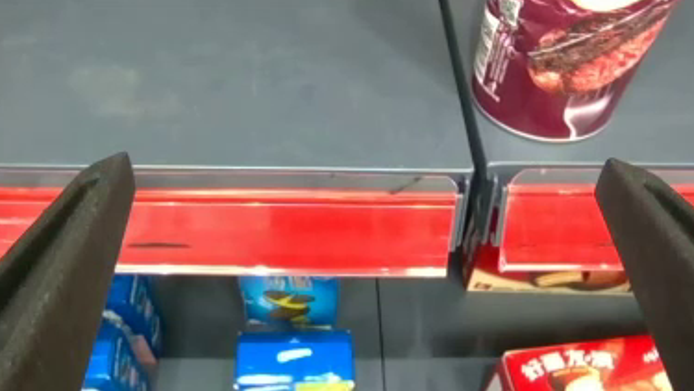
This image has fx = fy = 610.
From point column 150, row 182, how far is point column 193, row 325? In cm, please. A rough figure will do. Approximately 42 cm.
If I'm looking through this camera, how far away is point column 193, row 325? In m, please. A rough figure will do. Approximately 0.63 m.
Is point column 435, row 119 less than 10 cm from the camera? No.
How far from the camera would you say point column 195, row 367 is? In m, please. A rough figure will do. Approximately 0.60 m.
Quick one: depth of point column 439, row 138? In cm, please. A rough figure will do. Approximately 26 cm.
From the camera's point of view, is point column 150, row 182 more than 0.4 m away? No.
